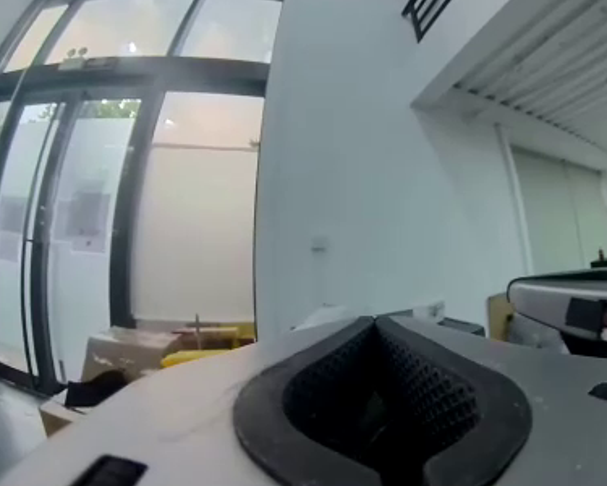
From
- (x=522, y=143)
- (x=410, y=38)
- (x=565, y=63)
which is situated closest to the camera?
(x=565, y=63)

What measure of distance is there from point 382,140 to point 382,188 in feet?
1.255

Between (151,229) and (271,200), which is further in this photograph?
(151,229)

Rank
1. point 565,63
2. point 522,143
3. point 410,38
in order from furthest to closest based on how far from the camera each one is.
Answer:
point 522,143 > point 410,38 > point 565,63

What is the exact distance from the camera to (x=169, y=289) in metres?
1.666

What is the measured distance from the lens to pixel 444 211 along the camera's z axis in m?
1.639

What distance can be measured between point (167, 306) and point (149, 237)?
0.476 metres

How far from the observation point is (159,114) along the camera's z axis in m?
1.736

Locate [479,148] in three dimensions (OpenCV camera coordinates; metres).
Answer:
(1.609, -0.849, 1.758)

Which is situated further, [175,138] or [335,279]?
[175,138]

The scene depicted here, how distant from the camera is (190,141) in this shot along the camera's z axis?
5.776ft

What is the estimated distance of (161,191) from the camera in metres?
1.705

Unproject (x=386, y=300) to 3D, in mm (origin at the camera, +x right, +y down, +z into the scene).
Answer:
(514, 385, 1527)

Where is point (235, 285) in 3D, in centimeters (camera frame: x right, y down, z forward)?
(-46.4, 29.4, 172.9)

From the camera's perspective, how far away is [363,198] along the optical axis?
1557 mm

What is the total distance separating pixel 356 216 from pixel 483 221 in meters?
1.158

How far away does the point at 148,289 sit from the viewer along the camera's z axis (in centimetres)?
164.4

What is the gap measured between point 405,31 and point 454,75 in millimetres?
1060

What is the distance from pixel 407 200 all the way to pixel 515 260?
4.228 ft

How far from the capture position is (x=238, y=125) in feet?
5.968

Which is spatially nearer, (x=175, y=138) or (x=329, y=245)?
(x=329, y=245)

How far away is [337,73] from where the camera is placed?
1.594m

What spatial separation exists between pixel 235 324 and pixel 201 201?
87.9cm
